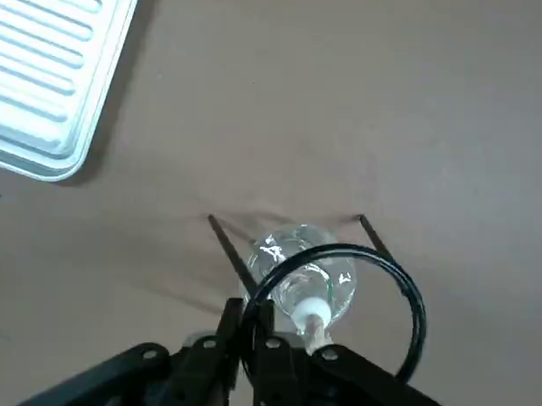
The range from the camera to the spot at 93,161 is 25.1 cm.
The real-world distance between the spot at 93,161 and the spot at 385,106 is approximately 22.3 cm.
The spot at 200,19 sits 24.4 cm from the camera.
The z-distance from the camera to the spot at 24,211 is 25.2 cm.
When the spot at 532,235 and the spot at 121,358 are compared by camera distance, the farther is the spot at 532,235.
The scene depth at the spot at 385,106 is 25.8 cm.
In camera coordinates, the spot at 77,294 has a depth of 26.2 cm.
